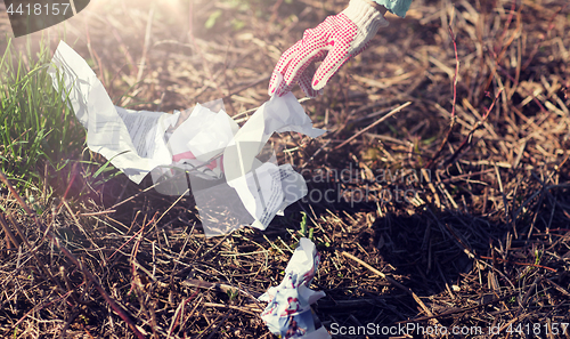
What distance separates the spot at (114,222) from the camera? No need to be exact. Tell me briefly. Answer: The depth at the spot at (114,222) is 62 centimeters.
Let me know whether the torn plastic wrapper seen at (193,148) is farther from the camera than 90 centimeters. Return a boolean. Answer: false
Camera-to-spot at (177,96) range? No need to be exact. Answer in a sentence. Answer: From the lens, the spot at (177,96) is about 86 centimeters away.
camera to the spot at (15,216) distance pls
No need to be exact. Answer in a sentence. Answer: Seen from the camera, the spot at (15,216) lies at a depth of 58 centimeters.
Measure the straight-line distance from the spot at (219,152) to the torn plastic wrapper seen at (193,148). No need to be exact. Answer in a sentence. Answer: The estimated distance from the torn plastic wrapper seen at (193,148) to the spot at (219,152) is 4 centimeters.
